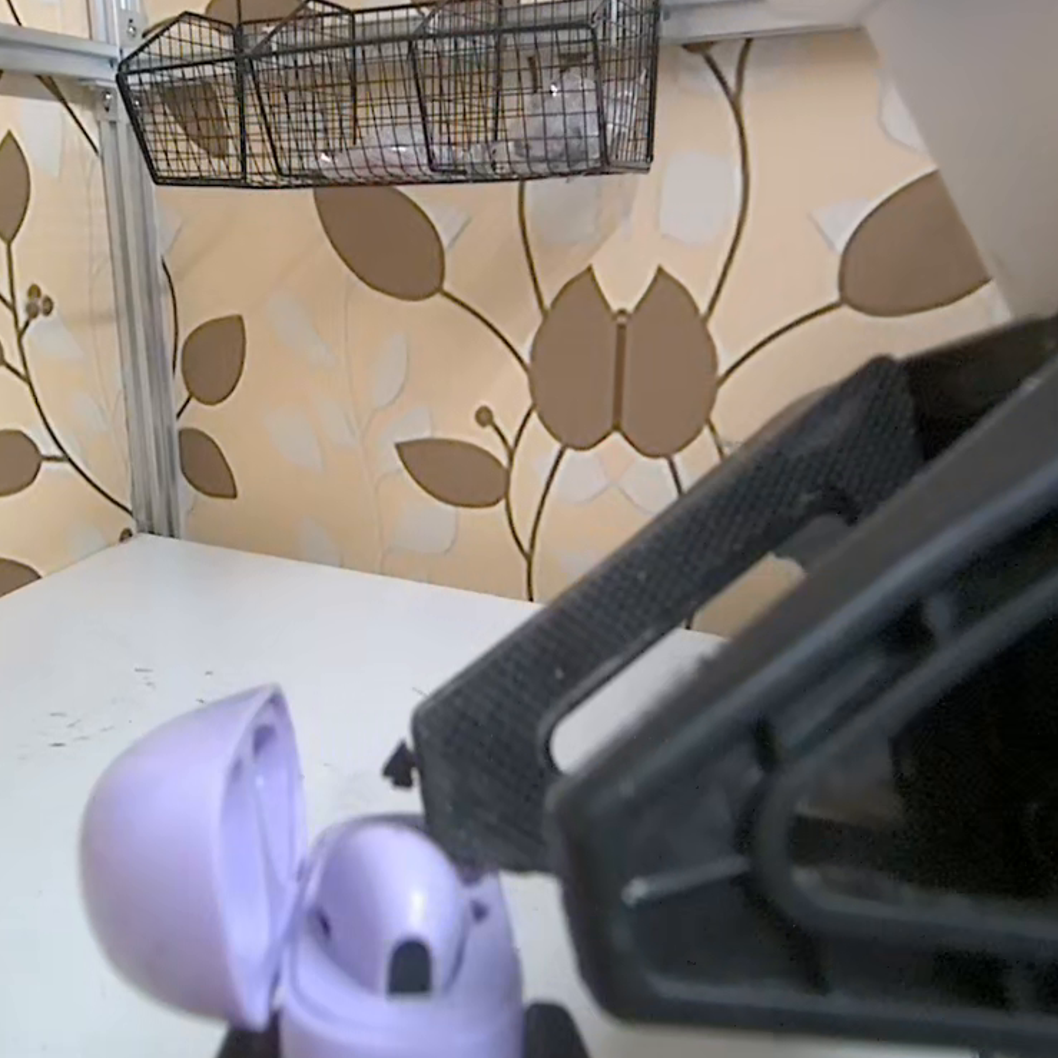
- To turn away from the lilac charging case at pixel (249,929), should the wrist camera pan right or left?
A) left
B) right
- B
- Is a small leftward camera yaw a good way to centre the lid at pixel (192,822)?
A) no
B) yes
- B
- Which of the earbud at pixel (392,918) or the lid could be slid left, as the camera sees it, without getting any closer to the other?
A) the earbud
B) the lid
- B
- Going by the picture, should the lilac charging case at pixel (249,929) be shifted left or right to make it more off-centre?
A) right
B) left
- B
